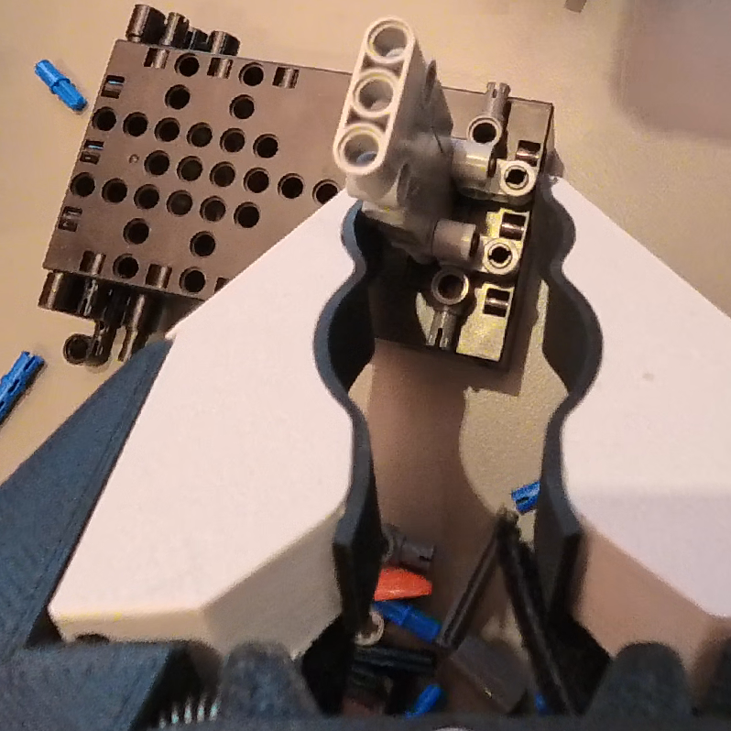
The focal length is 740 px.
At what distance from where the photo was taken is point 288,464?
8.0 centimetres

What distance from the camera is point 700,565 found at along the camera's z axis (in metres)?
0.066

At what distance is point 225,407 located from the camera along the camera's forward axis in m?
0.088

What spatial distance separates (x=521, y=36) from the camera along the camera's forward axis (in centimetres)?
17.3

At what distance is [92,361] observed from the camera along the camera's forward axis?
0.188 meters

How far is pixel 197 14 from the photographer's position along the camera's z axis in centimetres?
19.6

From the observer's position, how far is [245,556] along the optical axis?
0.072 m
